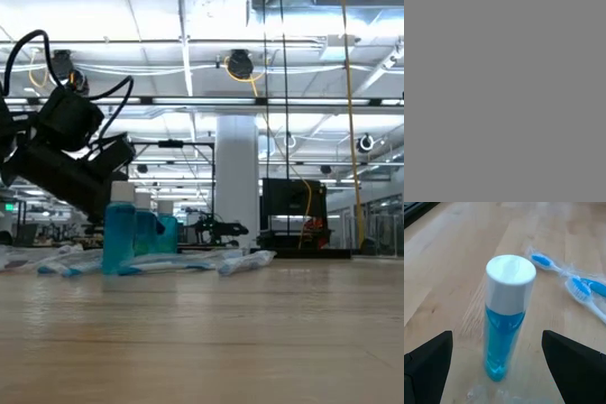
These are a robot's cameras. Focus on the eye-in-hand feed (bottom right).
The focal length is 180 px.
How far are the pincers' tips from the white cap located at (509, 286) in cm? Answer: I'd put it at 4.3 cm.
